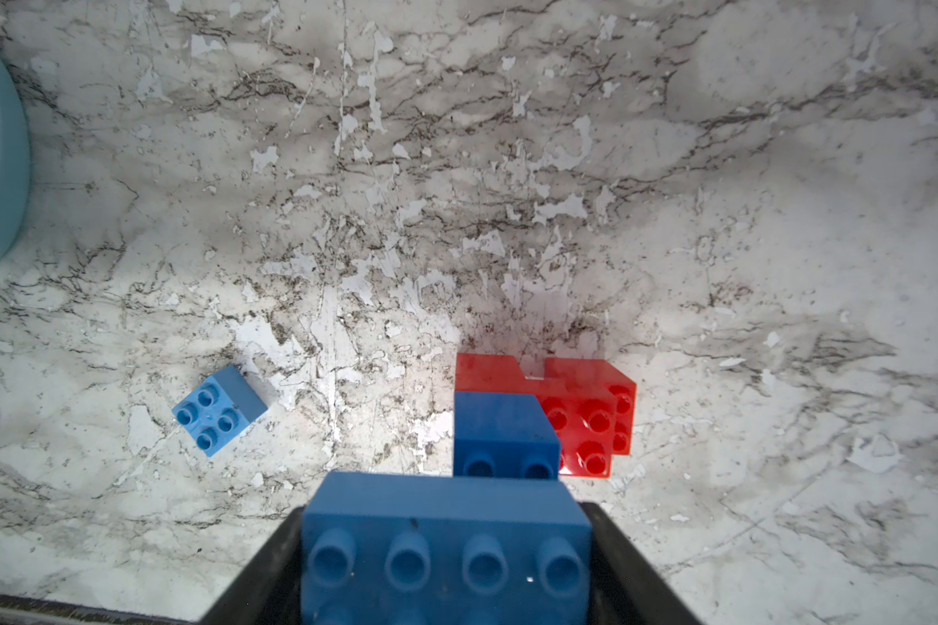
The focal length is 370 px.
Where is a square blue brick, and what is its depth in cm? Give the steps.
Position in the image: (222, 408)
Edges: (200, 386), (238, 434)
Size in pixels = sqrt((238 - 200)**2 + (434 - 386)**2) = 61 px
Real size ~ 3.1 cm
Depth = focal length * real size / size in pixels = 370 * 3.1 / 61 = 18.8 cm
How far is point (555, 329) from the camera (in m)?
0.197
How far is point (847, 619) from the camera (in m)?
0.210
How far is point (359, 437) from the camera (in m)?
0.215
